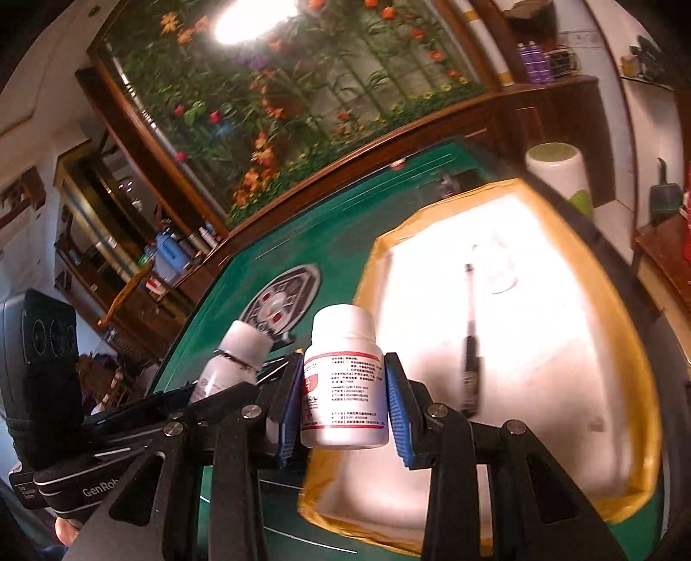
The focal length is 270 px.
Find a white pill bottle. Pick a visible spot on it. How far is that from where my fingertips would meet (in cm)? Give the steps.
Where the fingertips would meet: pixel (346, 363), depth ≈ 12.9 cm
White pill bottle: pixel (344, 400), depth ≈ 9.1 cm
Forward = object depth − fingertip depth = 9.1 − 12.9 = -3.8 cm
Right of the fingertips ≈ -0.1 cm
Down from the fingertips ≈ 0.3 cm
Distance = √(forward² + right² + down²) = √((-3.8)² + (-0.1)² + 0.3²) = 3.8 cm
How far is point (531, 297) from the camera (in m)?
0.166
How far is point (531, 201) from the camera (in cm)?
18.7
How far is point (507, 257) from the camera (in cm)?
19.3
